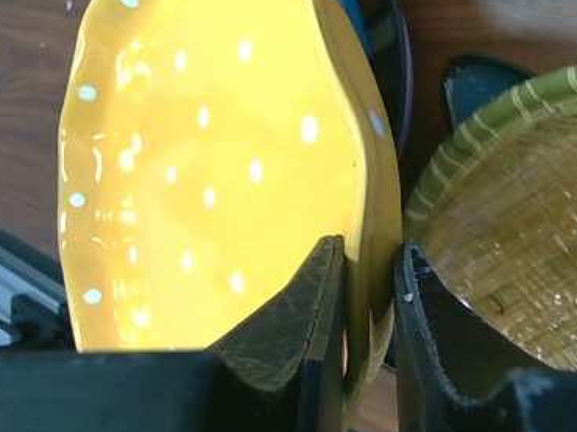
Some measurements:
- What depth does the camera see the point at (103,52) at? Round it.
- 0.25 m.
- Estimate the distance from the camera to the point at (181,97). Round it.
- 0.23 m.
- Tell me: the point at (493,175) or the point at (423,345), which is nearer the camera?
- The point at (423,345).
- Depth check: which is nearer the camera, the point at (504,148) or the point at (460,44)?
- The point at (504,148).
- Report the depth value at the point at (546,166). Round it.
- 0.21 m.
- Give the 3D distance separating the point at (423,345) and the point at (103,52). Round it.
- 0.21 m.
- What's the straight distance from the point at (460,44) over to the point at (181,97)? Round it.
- 0.13 m.
